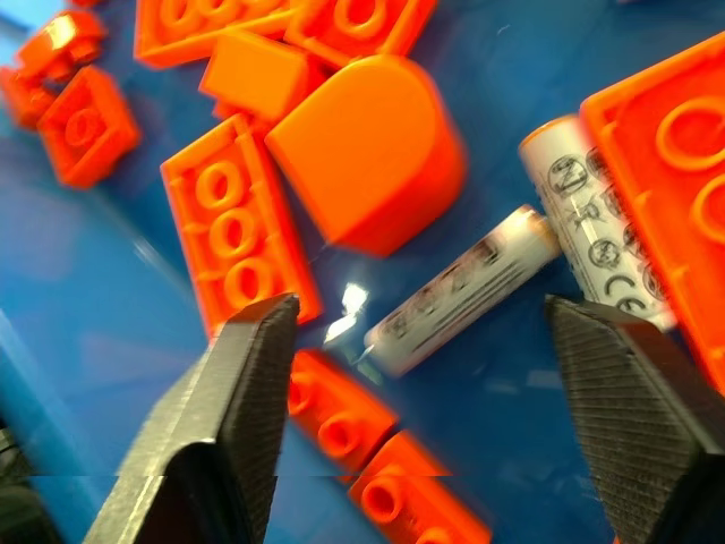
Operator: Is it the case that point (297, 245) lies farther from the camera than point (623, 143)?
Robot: Yes
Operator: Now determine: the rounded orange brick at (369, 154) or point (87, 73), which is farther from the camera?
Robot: Point (87, 73)
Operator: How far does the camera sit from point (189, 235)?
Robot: About 12.5 cm
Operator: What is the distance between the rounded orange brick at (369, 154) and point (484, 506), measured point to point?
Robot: About 8.6 cm
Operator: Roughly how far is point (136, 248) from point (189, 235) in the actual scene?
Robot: About 4.0 cm
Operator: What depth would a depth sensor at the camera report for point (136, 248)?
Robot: About 15.3 cm
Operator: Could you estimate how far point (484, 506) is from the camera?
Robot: About 10.6 cm
